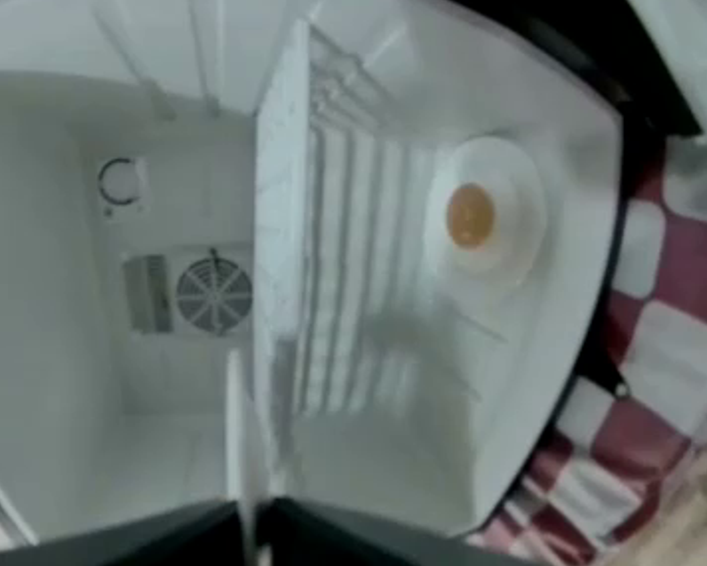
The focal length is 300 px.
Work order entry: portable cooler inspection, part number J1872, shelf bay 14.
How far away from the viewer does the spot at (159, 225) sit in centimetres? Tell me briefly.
The scene depth at the spot at (159, 225) is 25.7 centimetres.

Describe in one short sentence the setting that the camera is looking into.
The camera is looking into the white interior of an open cooler or mini fridge.

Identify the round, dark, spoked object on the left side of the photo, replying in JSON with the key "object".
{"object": "fan grille"}

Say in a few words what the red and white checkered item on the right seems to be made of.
Woven fabric

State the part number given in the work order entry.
J1872

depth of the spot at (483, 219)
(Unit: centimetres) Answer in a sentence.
From the lens, the spot at (483, 219) is about 27.9 centimetres away.

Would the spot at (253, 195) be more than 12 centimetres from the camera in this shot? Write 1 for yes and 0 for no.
1

